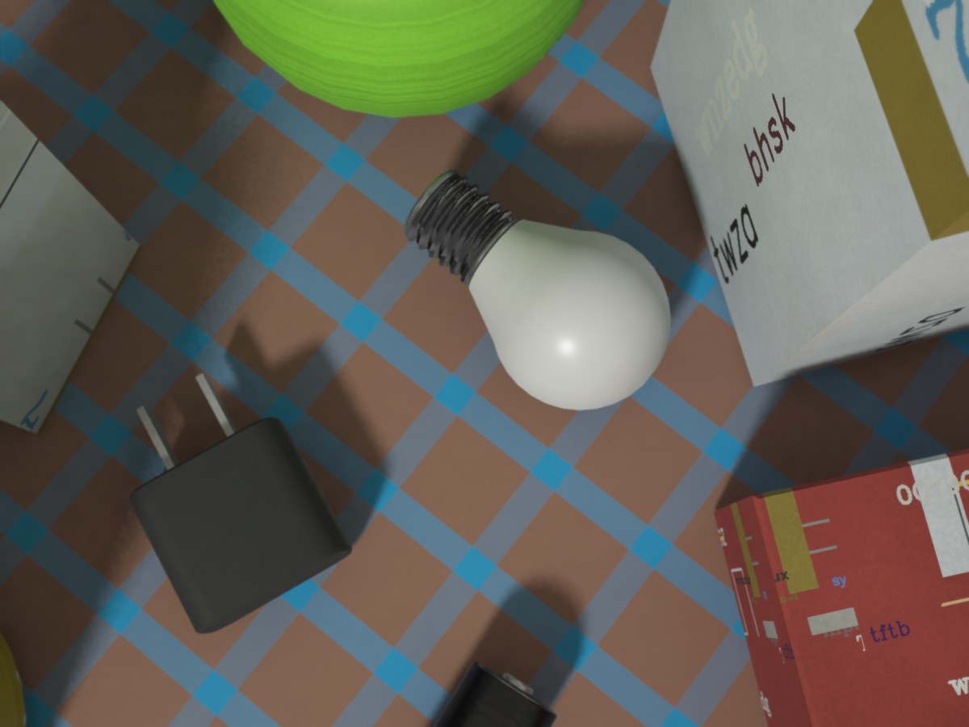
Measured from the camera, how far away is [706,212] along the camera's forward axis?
0.23 meters

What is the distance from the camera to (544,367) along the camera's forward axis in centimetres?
20.6

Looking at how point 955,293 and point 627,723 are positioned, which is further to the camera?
point 627,723

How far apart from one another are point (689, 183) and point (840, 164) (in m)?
0.08

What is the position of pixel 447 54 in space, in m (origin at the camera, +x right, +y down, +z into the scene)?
(-0.006, -0.053, 0.198)

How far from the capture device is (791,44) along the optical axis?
0.546ft

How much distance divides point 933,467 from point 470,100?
0.349 ft

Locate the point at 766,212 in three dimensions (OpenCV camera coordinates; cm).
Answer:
(4.8, -2.6, 19.7)

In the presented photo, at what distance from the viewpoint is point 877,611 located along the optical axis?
0.621 ft

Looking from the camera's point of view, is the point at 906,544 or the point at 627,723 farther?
the point at 627,723

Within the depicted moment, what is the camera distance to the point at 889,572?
19.1 cm

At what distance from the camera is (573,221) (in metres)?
0.24

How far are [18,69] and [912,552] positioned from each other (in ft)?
0.67

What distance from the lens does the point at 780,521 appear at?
192 mm

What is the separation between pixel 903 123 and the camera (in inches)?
5.46

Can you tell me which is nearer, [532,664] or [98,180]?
[532,664]

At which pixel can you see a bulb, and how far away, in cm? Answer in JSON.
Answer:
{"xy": [549, 296], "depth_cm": 20.4}

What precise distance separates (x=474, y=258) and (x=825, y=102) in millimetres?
77
